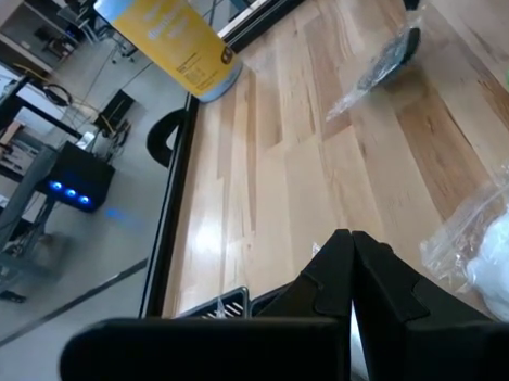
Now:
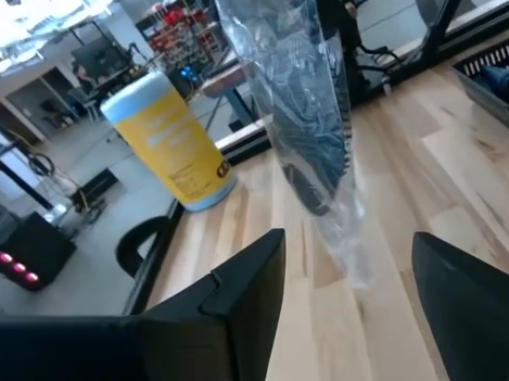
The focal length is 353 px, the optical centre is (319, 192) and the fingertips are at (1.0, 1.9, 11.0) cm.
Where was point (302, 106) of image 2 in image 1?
out of view
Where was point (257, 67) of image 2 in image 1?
out of view
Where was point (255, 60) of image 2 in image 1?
out of view
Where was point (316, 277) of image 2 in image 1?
[323, 131]
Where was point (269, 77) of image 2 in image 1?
out of view
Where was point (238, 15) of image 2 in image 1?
out of view
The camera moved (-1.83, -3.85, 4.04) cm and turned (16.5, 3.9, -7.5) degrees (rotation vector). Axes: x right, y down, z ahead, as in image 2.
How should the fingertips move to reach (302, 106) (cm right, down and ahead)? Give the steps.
Same point in image 1: out of view, so can't triangulate
Estimated depth: about 16.4 cm
Right of the camera = (x - centre x) * depth / focal length = (302 - 319) * 16.4 / 353 = -0.8 cm
Down from the camera = (y - centre y) * depth / focal length = (106 - 192) * 16.4 / 353 = -4.0 cm
Offset = (right, down, depth) - fingertips = (-0.8, -4.0, 16.4) - (1.0, 1.9, 11.0) = (-1.8, -5.9, 5.4) cm
Between the fingers? no
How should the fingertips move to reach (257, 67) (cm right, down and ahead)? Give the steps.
Same point in image 1: out of view, so can't triangulate
Estimated depth: about 15.7 cm
Right of the camera = (x - centre x) * depth / focal length = (257 - 319) * 15.7 / 353 = -2.8 cm
Down from the camera = (y - centre y) * depth / focal length = (67 - 192) * 15.7 / 353 = -5.6 cm
Offset = (right, down, depth) - fingertips = (-2.8, -5.6, 15.7) - (1.0, 1.9, 11.0) = (-3.8, -7.5, 4.7) cm
Between the fingers? no
